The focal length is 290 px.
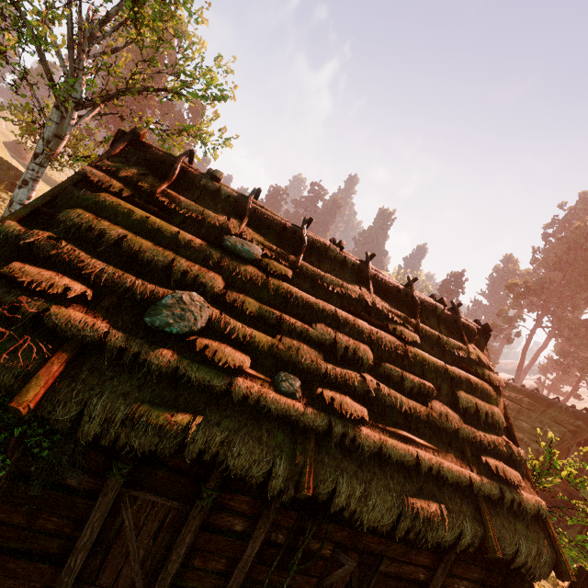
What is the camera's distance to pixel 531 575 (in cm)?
620

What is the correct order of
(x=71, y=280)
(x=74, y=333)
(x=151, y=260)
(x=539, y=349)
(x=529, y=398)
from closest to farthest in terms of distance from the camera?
(x=74, y=333) → (x=71, y=280) → (x=151, y=260) → (x=529, y=398) → (x=539, y=349)

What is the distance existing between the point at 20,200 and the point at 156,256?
11316 millimetres

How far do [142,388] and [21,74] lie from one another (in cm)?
1537

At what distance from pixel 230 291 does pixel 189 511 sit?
3892 millimetres

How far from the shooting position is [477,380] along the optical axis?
824 cm

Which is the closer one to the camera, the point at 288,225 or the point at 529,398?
the point at 288,225

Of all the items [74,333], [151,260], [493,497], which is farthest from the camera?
[493,497]

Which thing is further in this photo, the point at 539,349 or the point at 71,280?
the point at 539,349

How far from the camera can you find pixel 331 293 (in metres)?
7.75

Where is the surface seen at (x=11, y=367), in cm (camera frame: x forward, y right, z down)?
(380, -365, 94)

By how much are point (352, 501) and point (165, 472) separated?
3.13 meters

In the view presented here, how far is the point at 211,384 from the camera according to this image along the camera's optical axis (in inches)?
188

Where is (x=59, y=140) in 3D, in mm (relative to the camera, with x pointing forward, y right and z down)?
(11992, -9575, -6277)

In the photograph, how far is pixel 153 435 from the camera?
13.9 feet

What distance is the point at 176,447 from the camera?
436 cm

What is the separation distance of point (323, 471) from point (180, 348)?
10.4 ft

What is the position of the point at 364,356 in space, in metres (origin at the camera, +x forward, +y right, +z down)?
(6.73, 1.61, 1.44)

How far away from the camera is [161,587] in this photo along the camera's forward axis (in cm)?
479

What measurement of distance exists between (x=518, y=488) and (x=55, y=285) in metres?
10.1

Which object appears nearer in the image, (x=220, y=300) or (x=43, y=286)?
(x=43, y=286)

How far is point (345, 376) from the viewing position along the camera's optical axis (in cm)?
622

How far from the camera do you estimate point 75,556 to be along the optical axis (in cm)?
446
